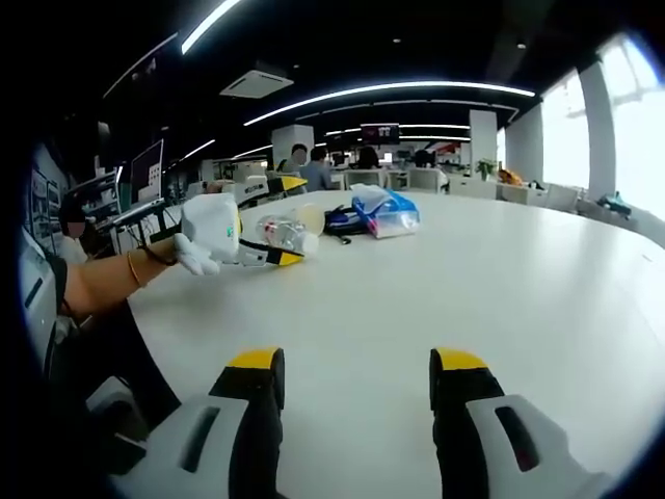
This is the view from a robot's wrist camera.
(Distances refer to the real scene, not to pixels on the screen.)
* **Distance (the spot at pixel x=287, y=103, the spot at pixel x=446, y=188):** 4.1 meters
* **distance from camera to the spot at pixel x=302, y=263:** 0.3 meters
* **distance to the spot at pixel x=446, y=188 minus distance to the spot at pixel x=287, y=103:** -1.3 meters
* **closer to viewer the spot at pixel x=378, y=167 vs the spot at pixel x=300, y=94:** The spot at pixel x=378, y=167
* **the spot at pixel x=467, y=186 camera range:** 2.8 meters
